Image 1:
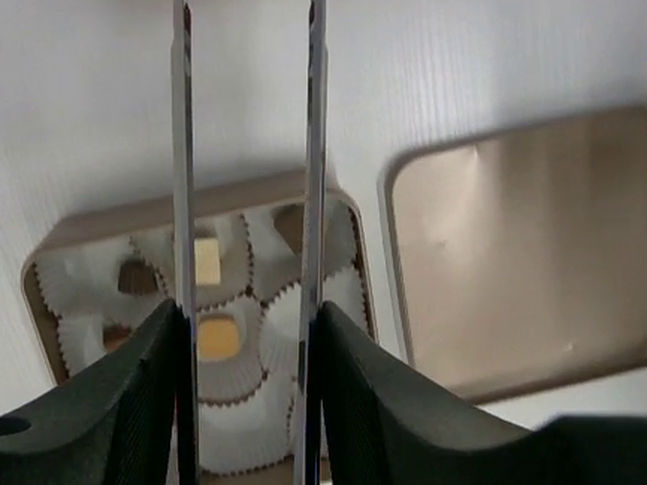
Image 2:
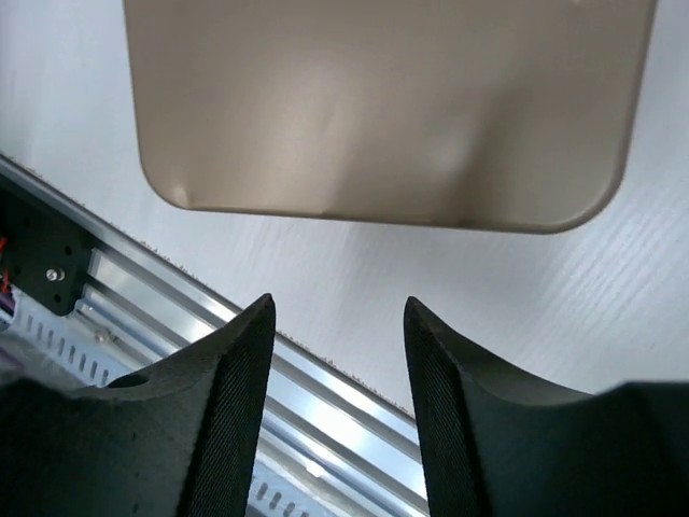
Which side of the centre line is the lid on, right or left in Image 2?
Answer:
right
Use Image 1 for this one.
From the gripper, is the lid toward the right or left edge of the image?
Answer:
right
